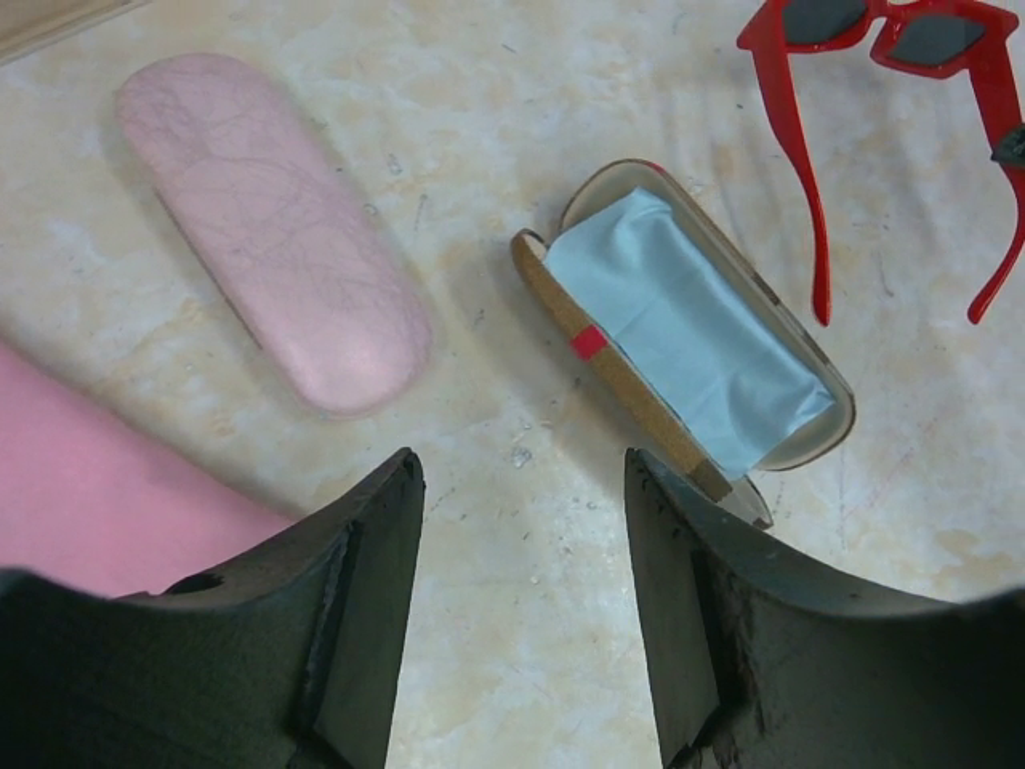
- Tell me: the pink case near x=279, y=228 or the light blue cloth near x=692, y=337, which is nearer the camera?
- the pink case
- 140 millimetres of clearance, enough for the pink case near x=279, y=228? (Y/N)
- Y
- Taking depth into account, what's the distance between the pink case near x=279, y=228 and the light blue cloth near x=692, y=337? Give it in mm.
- 179 millimetres
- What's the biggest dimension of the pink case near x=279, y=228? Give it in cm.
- 15.7 centimetres
